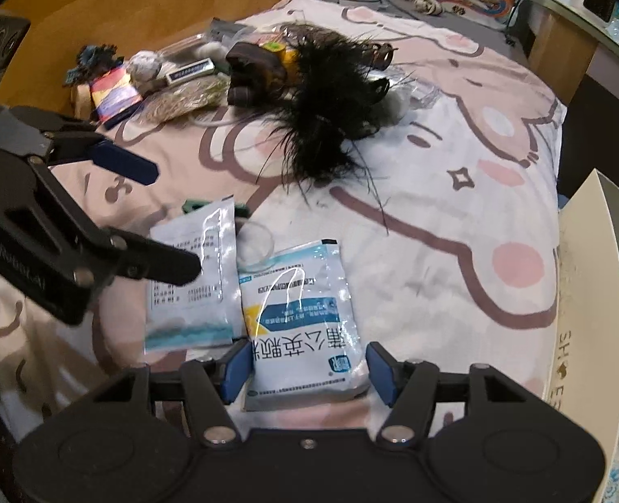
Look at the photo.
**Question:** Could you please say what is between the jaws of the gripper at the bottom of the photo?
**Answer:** A packet with Chinese characters printed on it is between the jaws.

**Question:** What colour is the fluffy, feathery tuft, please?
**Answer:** Black

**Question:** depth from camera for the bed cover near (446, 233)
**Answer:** 20.6 centimeters.

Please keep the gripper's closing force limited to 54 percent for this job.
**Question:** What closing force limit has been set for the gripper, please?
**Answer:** 54 percent

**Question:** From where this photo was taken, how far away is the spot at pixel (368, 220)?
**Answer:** 21.3 centimeters.

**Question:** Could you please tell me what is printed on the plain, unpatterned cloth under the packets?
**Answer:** The cloth isn't plain; it has a cartoon pattern printed on it.

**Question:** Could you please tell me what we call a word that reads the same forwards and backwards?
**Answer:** A palindrome

